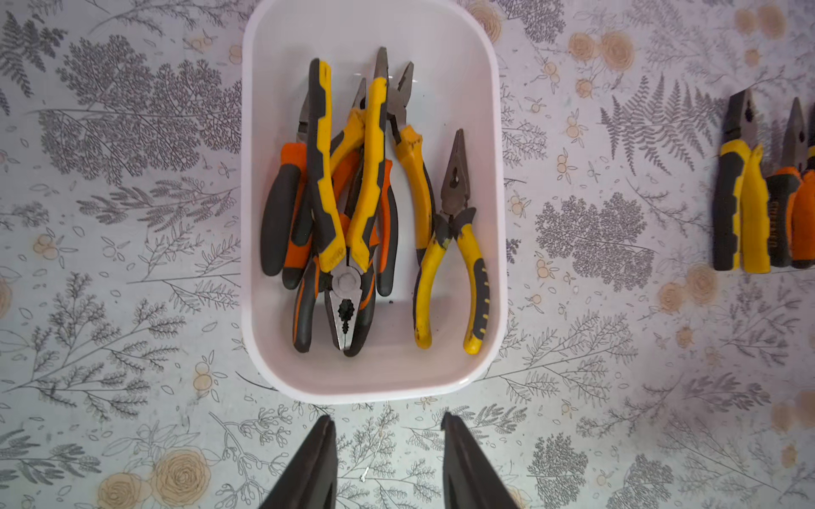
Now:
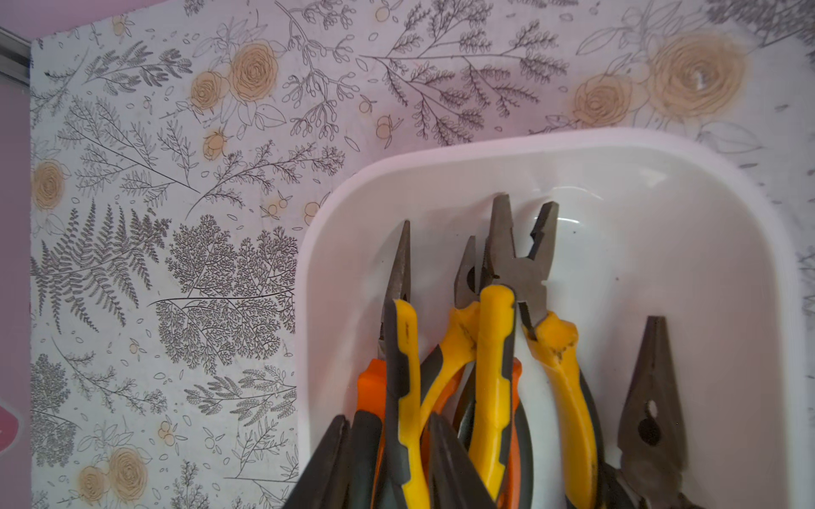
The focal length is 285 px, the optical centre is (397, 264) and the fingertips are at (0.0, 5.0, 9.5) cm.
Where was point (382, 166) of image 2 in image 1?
out of view
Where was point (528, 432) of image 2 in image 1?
[395, 204]
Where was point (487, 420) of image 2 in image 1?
[370, 154]
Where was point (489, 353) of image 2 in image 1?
[372, 113]
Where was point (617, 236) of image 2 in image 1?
[444, 94]
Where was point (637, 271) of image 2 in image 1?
[453, 118]
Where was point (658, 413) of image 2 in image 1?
[457, 172]
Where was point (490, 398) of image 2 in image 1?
[372, 140]
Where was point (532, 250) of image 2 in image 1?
[398, 86]
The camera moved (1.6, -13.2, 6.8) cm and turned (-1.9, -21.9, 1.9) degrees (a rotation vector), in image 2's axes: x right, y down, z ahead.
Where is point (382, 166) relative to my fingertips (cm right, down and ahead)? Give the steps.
Match in image 1: out of view, so can't triangulate
Depth by eye: about 10.9 cm
Right of the camera: about -0.6 cm
Down from the camera: about -3.5 cm
Offset = (right, down, depth) - fingertips = (-0.6, -3.5, 10.9) - (0.0, 5.0, 9.5) = (-0.6, -8.5, 1.4) cm
Is that point where the fingertips would close? no
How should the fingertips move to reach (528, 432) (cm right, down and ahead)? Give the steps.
Match in image 1: (395, 204)
Lens distortion: small
Corrected for the turn = (395, 204) rotated by (1.9, 21.9, -1.9) degrees = (507, 187)
Disparity in y = 187 - 432 = -245 px
Pixels from centre = 187 - 264 = -77 px
Depth = (focal length * move down - pixels from centre * move ahead) / disparity = (285 * (-13.2) - (-77) * 6.8) / (-245) = (-3762 - (-523.6)) / (-245) = -3238.4 / (-245) = 13.2 cm
Right of the camera: about 6.1 cm
Down from the camera: about 7.3 cm
Offset = (right, down, depth) - fingertips = (6.1, 7.3, 13.2) - (0.0, 5.0, 9.5) = (6.1, 2.3, 3.7) cm
Is that point where the fingertips would close? no
